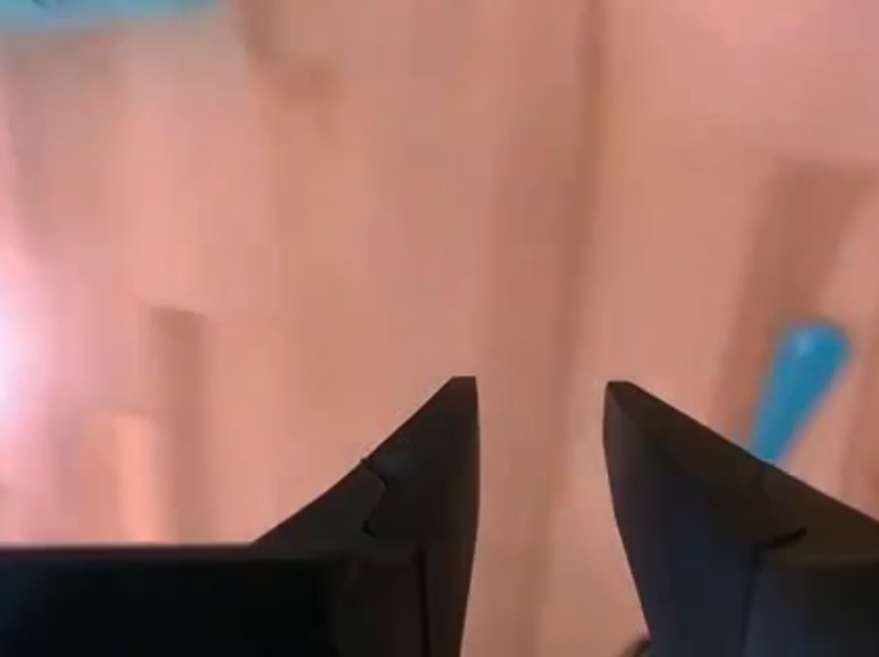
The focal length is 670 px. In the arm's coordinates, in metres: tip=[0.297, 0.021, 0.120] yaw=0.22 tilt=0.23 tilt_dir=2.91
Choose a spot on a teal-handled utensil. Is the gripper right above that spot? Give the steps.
Teal-handled utensil: pixel (813, 350)
Going straight down, the gripper lands at: (588, 257)
Error right in the picture ≈ 0.076 m
Error up in the picture ≈ -0.029 m
Picture right, in the arm's axes = (cos(yaw), sin(yaw)) = (cos(0.22), sin(0.22)) = (0.976, 0.218)
Picture up, in the arm's axes = (-sin(yaw), cos(yaw)) = (-0.218, 0.976)
Move = error right × picture right + error up × picture up = 0.076 × (0.976, 0.218) + (-0.029) × (-0.218, 0.976) = (0.080, -0.012) m
New position = tip + move = (0.297, 0.021) + (0.080, -0.012) = (0.377, 0.009) m
Length of the move = √(0.080² + (-0.012)²) = 0.081 m
Lined up (within 0.02 m)? 0.081 ≥ 0.02, so no
